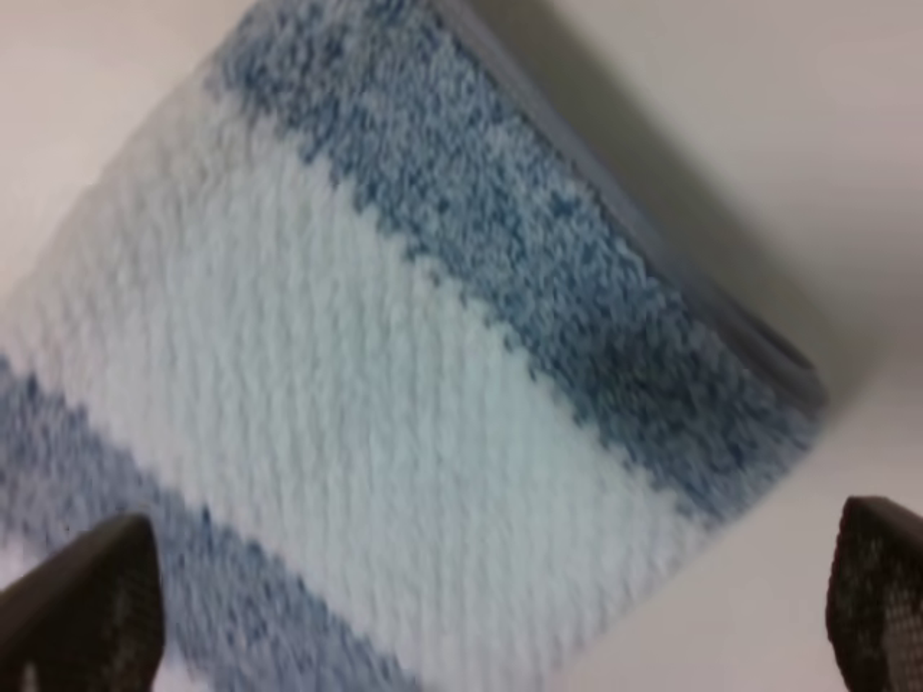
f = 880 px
The scene depth at the towel located at x=391, y=405 is 225mm.
Looking down the gripper's axis, the fingertips are behind the hem located at x=623, y=206 by 98mm.
Taken left-right from the claw, the hem located at x=623, y=206 is located 37mm right.
The sideways correction needed to align the end effector with the towel located at x=391, y=405 is 18mm left.
